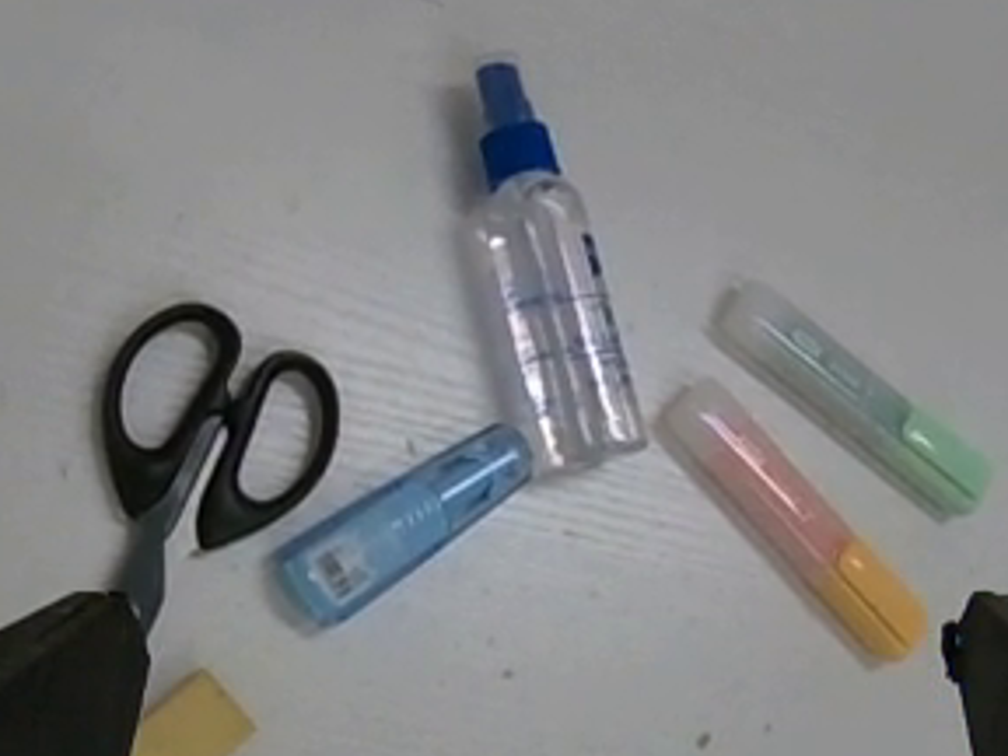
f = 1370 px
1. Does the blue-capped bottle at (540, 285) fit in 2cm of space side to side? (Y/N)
N
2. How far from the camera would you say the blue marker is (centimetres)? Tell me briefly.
Approximately 38.8cm.
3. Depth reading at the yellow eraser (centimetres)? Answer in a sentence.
It's about 35.4cm away.
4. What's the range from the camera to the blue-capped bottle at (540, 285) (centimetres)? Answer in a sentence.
The depth is 41.1cm.
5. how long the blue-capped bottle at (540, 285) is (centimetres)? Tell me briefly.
Looks like 12.7cm.
